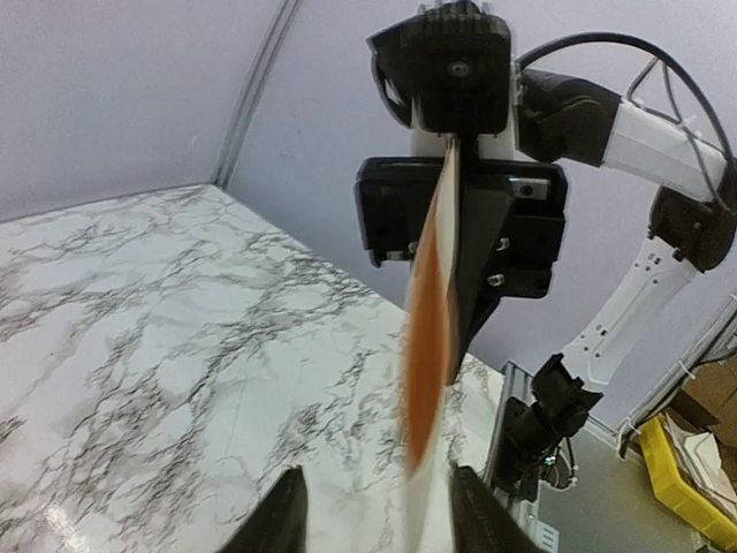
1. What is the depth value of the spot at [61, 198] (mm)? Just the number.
473
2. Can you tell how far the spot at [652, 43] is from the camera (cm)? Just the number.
44.4
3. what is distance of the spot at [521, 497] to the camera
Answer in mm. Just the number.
416
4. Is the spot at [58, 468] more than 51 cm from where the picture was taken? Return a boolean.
false
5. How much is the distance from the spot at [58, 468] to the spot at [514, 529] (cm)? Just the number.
33.3
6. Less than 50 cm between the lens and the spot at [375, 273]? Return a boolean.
false
